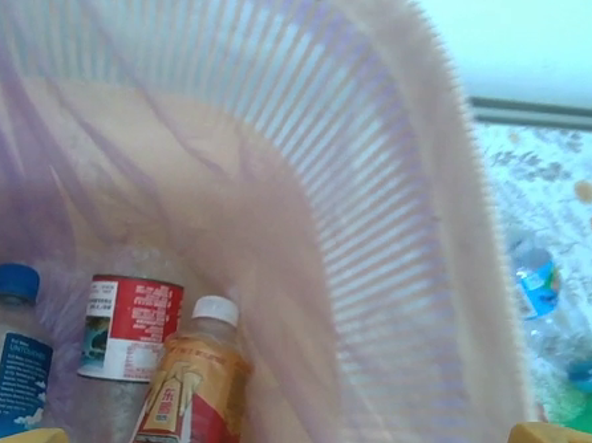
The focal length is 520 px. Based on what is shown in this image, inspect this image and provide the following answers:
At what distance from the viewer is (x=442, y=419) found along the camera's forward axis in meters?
0.158

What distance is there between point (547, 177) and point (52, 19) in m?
0.542

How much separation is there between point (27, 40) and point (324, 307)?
0.522ft

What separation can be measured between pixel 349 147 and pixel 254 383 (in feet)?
0.536

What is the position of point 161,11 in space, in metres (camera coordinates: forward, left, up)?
(0.192, 0.049, 0.076)

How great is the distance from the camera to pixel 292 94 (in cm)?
20.2

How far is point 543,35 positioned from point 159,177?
1.460 ft

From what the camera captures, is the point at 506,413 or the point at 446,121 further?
the point at 446,121

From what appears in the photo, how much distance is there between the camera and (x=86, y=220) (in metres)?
0.316

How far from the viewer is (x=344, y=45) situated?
18.0 centimetres

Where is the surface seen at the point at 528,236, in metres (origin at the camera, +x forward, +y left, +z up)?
(0.499, -0.219, -0.015)

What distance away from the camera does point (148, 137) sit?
242 mm

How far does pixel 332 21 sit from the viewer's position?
178mm

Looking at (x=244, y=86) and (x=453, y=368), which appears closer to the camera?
(x=453, y=368)

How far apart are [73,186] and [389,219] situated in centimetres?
18.3

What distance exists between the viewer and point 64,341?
0.359 metres

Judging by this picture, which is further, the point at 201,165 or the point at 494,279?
the point at 201,165

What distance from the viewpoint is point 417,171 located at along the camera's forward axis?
17.0 cm

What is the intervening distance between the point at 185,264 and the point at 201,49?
0.188 metres

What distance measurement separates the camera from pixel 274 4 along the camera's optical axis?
182 mm

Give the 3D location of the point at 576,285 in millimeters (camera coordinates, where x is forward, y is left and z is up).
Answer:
(553, -295, -68)

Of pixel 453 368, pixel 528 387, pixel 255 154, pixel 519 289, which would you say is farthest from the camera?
pixel 519 289

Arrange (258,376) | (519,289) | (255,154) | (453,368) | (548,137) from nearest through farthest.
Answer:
1. (453,368)
2. (255,154)
3. (258,376)
4. (519,289)
5. (548,137)
